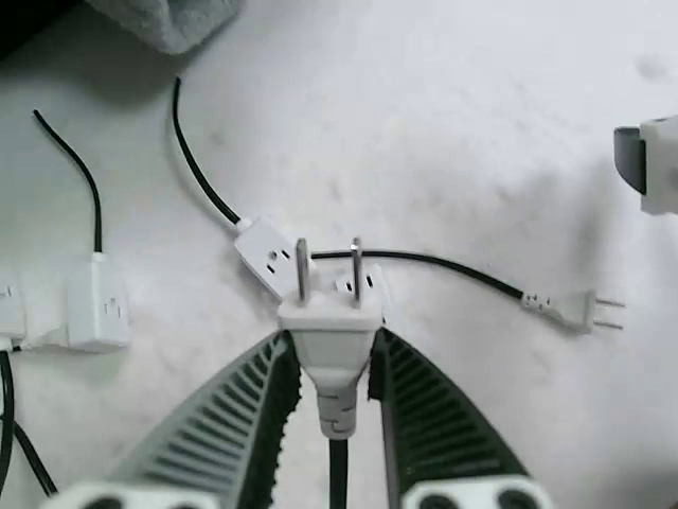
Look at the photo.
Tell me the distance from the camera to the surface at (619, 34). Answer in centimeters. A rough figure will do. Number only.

30

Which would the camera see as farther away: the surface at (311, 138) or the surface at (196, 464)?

surface at (311, 138)

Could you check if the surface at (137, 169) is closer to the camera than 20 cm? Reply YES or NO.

NO.

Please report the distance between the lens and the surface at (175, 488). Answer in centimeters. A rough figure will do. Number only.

8

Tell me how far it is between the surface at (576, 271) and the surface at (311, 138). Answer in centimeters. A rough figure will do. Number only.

17

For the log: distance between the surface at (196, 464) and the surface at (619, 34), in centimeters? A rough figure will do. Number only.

34

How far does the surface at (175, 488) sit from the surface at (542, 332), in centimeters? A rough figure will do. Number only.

24

